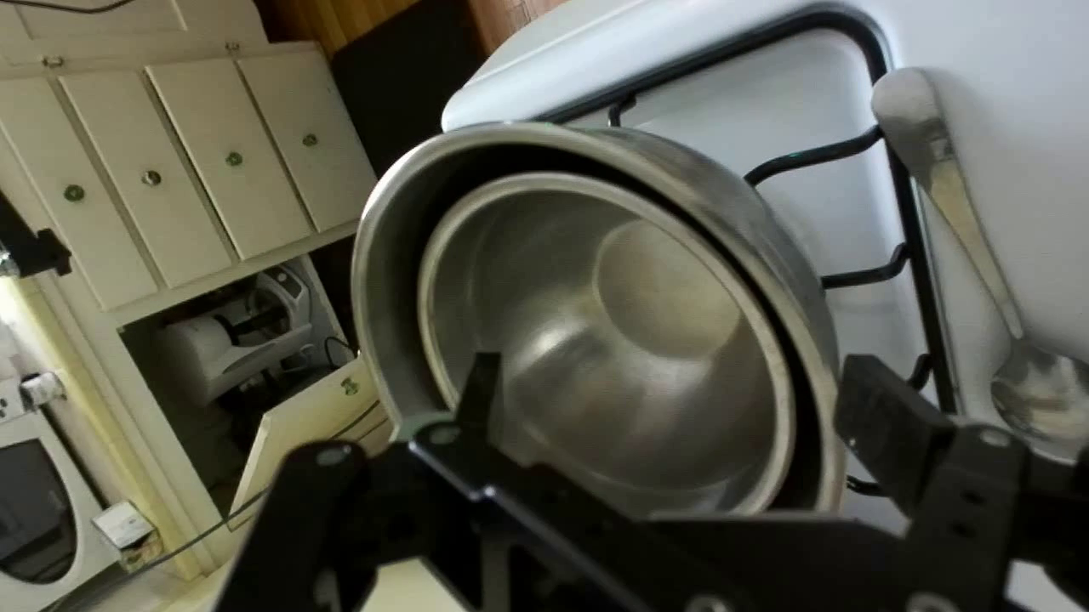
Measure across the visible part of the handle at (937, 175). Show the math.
Physical size ≈ 12.8 cm
Edge pixels: (890, 72), (1011, 335)
Size in pixels = √((1011 - 890)² + (335 - 72)²) = 289 px
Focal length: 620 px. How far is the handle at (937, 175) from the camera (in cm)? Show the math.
Distance = focal length × physical size / size in pixels = 620 × 12.8 / 289 = 27.5 cm
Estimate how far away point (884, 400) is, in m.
0.14
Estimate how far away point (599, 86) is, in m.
0.34
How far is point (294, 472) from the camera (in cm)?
10.3
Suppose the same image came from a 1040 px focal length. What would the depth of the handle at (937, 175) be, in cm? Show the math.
Distance = focal length × physical size / size in pixels = 1040 × 12.8 / 289 = 46.1 cm
